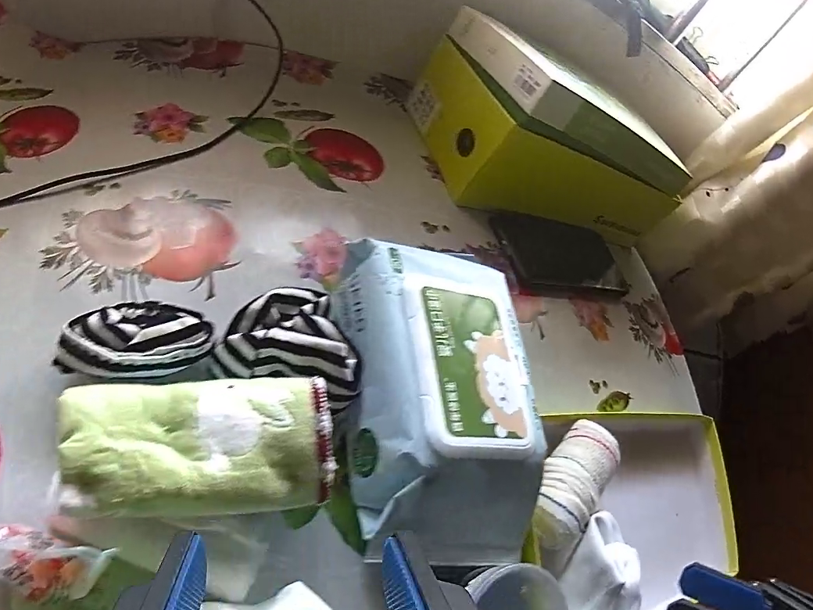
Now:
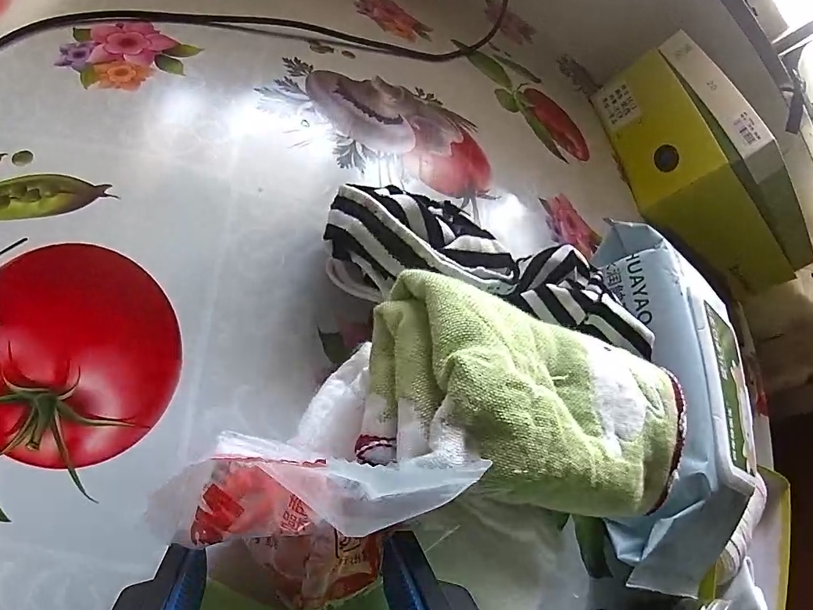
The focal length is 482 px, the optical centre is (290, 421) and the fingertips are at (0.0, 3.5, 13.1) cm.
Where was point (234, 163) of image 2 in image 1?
[25, 315]
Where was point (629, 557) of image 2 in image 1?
[369, 536]
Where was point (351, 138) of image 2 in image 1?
[104, 266]
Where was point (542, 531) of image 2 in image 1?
[232, 526]
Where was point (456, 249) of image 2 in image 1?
[137, 342]
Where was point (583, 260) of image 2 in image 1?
[303, 293]
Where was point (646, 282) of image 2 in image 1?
[361, 292]
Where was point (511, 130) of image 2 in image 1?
[276, 187]
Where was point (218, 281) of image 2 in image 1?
[19, 399]
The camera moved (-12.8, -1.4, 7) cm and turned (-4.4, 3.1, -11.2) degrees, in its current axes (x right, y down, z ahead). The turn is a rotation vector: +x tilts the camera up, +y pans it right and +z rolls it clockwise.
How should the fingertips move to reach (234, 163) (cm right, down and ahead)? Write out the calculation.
In image 1: (25, 315)
Lens distortion: too large to triangulate
Estimated depth ≈ 15.6 cm
Right of the camera ≈ -2.0 cm
Down from the camera ≈ -9.4 cm
From the fingertips = (right, down, depth) - fingertips = (-2.0, -9.4, 15.6) - (0.0, 3.5, 13.1) = (-2.0, -12.9, 2.5) cm
Would closing now pinch that exact spot? no
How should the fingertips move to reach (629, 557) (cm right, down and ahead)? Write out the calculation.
In image 1: (369, 536)
Lens distortion: too large to triangulate
Estimated depth ≈ 16.0 cm
Right of the camera ≈ 14.3 cm
Down from the camera ≈ 5.7 cm
From the fingertips = (right, down, depth) - fingertips = (14.3, 5.7, 16.0) - (0.0, 3.5, 13.1) = (14.3, 2.2, 2.9) cm
Would closing now pinch that exact spot? no
